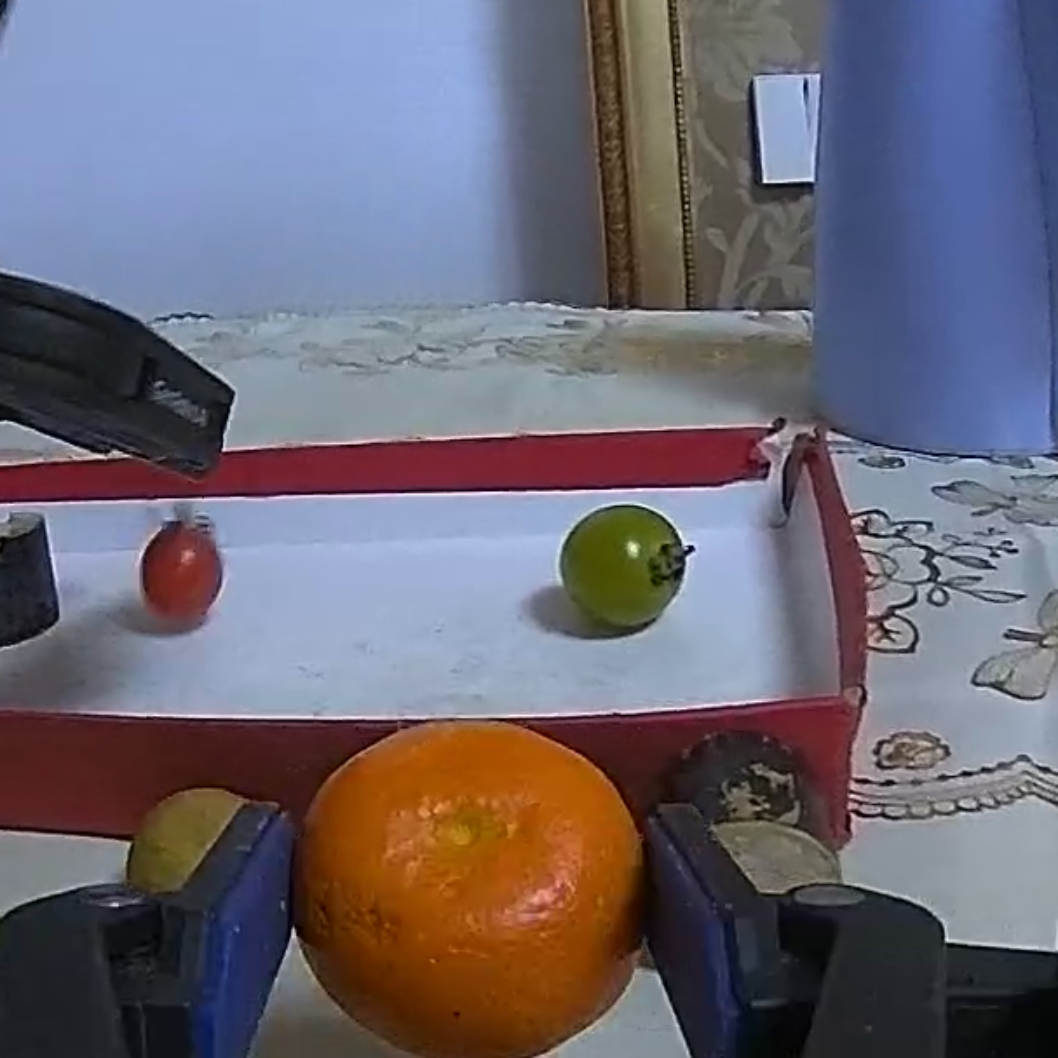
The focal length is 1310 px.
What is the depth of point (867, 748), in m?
0.295
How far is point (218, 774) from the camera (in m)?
0.269
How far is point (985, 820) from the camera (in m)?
0.260
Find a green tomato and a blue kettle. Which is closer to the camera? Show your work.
Green tomato: at (621, 560), depth: about 35.6 cm
Blue kettle: at (1008, 63), depth: about 44.8 cm
Compare the depths: 35.6 < 44.8
Closer to the camera: green tomato
